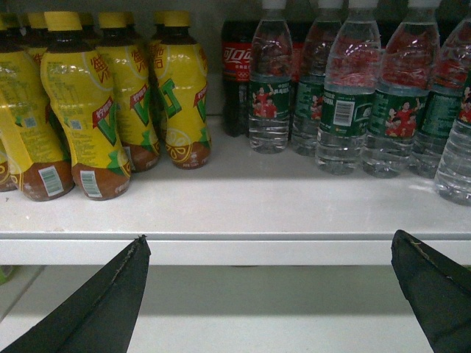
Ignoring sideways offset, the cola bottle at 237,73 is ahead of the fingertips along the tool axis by 42cm.
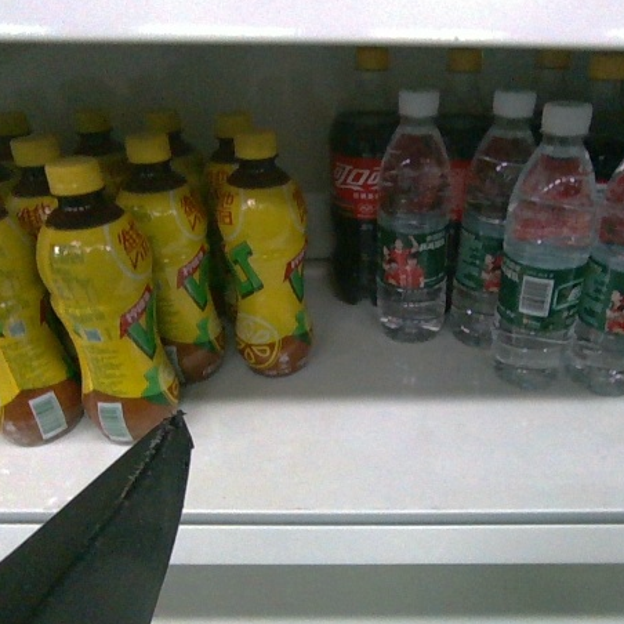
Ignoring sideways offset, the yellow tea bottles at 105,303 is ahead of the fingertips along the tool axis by 22cm.
